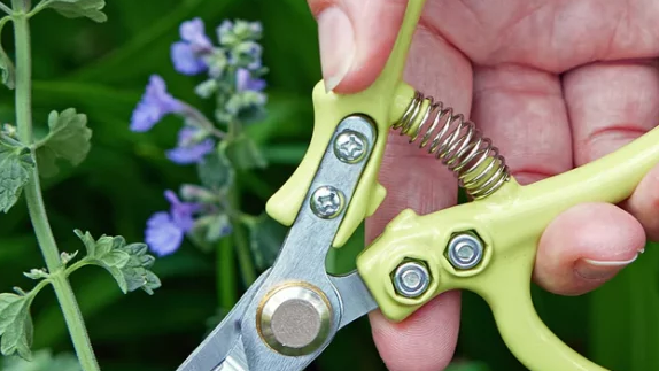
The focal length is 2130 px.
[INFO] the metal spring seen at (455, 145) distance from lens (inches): 15.8
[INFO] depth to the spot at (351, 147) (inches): 15.4
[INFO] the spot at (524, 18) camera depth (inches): 18.1
